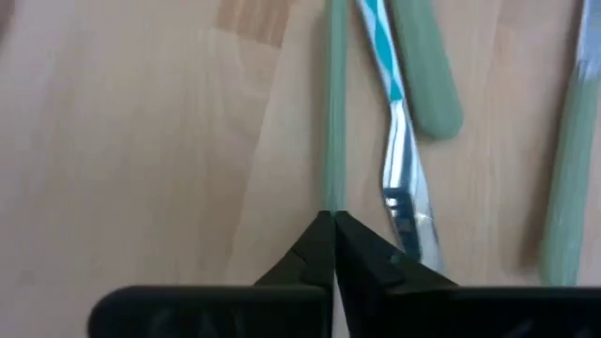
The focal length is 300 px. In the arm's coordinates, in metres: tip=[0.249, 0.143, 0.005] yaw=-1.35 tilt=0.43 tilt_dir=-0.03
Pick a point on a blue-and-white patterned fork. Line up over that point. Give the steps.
Blue-and-white patterned fork: at (398, 130)
Going straight down, the gripper lands at: (324, 218)
Offset right in the picture ≈ 0.028 m
Offset up in the picture ≈ 0.036 m
Picture right, in the arm's axes = (cos(yaw), sin(yaw)) = (cos(-1.35), sin(-1.35)) = (0.219, -0.976)
Picture up, in the arm's axes = (-sin(yaw), cos(yaw)) = (0.976, 0.219)
Move = offset right × picture right + offset up × picture up = 0.028 × (0.219, -0.976) + 0.036 × (0.976, 0.219) = (0.041, -0.019) m
Goal = tip + move = (0.249, 0.143) + (0.041, -0.019) = (0.290, 0.124) m
Distance to move = √(0.041² + (-0.019)²) = 0.045 m
Lined up already (within 0.02 m)? 0.045 ≥ 0.02, so no
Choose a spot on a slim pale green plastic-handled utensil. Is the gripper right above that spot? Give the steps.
Slim pale green plastic-handled utensil: at (335, 113)
Going straight down, the gripper lands at: (324, 218)
Offset right in the picture ≈ 0.003 m
Offset up in the picture ≈ 0.042 m
Picture right, in the arm's axes = (cos(yaw), sin(yaw)) = (cos(-1.35), sin(-1.35)) = (0.219, -0.976)
Picture up, in the arm's axes = (-sin(yaw), cos(yaw)) = (0.976, 0.219)
Move = offset right × picture right + offset up × picture up = 0.003 × (0.219, -0.976) + 0.042 × (0.976, 0.219) = (0.042, 0.006) m
Goal = tip + move = (0.249, 0.143) + (0.042, 0.006) = (0.291, 0.149) m
Distance to move = √(0.042² + 0.006²) = 0.042 m
Lined up (within 0.02 m)? 0.042 ≥ 0.02, so no
